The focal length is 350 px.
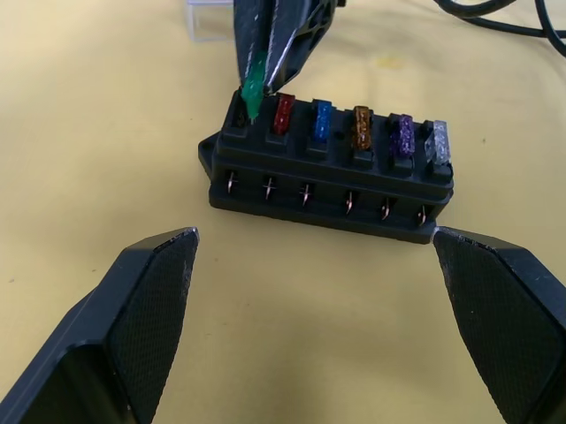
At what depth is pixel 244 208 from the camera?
0.148m

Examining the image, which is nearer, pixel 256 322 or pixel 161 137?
pixel 256 322

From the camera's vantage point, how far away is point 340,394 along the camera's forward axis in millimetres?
111

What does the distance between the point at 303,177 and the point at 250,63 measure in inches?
1.81

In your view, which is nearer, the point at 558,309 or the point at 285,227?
the point at 558,309

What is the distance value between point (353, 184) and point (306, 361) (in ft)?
0.222

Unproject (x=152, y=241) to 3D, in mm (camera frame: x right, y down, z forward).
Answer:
(-30, 7, 81)

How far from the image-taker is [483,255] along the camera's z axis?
78 millimetres

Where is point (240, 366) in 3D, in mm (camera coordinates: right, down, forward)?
(-14, 51, 114)

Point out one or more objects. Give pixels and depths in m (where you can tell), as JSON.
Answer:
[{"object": "fuse box", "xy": [328, 181], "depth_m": 0.138}, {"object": "red fuse", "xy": [285, 114], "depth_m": 0.138}, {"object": "blue fuse", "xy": [322, 119], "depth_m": 0.140}, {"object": "green fuse", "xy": [254, 93], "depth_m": 0.122}, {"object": "clear cover", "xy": [210, 20]}]

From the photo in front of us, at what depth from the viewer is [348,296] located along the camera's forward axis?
13.4 cm

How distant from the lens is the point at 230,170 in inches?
5.48

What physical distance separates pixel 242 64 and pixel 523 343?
113 mm

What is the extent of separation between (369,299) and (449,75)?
0.563 ft

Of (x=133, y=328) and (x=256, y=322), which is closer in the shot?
(x=133, y=328)

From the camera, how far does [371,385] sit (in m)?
0.111

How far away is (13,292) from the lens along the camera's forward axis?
0.124m

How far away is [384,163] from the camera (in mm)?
138
